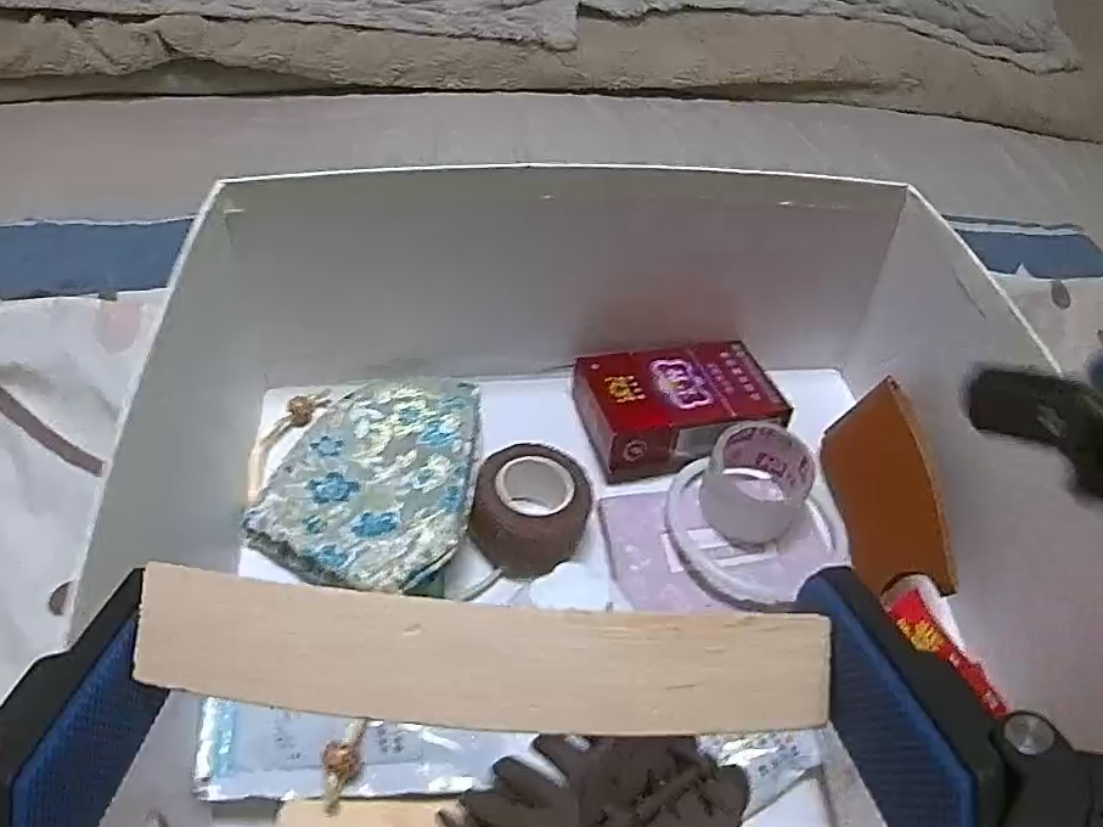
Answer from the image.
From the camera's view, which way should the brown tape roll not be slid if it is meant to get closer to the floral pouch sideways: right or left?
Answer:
right
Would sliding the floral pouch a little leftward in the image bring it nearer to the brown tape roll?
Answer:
no
